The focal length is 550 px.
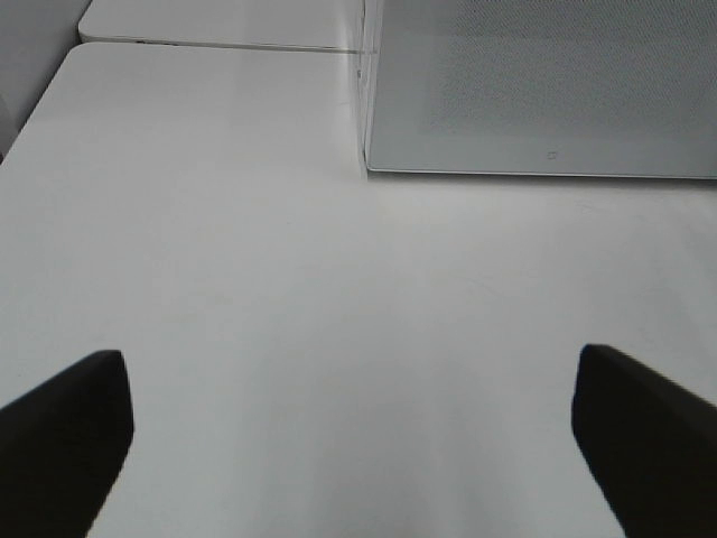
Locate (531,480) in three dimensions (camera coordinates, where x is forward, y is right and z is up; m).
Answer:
(0.347, 0.109, -0.147)

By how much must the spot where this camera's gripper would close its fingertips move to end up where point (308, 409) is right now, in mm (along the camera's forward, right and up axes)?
(252, -32, -79)

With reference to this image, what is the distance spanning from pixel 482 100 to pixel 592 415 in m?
0.391

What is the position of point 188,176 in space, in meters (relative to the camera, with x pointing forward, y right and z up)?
(0.528, -0.160, 0.065)

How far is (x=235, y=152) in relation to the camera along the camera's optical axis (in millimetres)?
554

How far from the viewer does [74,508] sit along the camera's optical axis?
0.098m

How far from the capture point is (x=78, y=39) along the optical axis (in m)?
0.716

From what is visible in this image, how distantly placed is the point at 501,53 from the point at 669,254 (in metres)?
0.225

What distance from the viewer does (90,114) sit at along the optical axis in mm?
588

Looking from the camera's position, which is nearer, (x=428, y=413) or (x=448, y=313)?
(x=428, y=413)

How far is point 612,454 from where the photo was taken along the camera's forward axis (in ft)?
0.352

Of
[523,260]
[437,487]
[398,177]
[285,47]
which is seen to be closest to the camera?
[437,487]

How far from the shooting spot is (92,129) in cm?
57.2

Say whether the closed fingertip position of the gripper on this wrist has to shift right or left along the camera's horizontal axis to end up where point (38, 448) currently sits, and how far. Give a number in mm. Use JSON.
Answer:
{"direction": "left", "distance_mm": 50}

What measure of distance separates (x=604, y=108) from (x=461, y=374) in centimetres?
26.2

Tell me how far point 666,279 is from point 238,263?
35.3 centimetres

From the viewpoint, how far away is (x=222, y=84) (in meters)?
0.637

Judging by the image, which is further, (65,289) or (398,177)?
(398,177)

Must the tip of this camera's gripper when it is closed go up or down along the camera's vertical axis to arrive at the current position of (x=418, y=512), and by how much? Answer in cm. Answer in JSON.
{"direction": "down", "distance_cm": 12.7}

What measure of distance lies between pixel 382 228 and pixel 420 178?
7.8 centimetres

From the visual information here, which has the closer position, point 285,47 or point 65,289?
point 65,289

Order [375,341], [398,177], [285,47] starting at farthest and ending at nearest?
[285,47], [398,177], [375,341]

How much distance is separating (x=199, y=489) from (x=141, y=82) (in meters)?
0.470

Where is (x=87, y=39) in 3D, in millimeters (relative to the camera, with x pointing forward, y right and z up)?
(701, -337, 257)

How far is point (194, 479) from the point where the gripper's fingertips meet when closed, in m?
0.264

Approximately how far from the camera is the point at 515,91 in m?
0.462

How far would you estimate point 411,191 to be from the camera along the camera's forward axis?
52.4 centimetres
